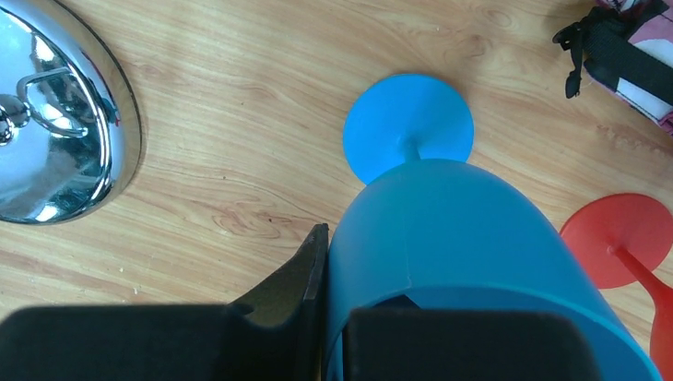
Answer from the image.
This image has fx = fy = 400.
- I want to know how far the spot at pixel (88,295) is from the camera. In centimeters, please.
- 31.2 centimeters
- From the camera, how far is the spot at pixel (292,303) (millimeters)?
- 77 millimeters
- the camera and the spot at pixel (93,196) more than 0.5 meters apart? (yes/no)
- no
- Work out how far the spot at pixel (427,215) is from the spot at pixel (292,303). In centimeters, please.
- 3.9 centimeters
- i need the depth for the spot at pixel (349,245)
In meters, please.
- 0.099 meters
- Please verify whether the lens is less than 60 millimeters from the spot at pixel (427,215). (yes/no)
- no
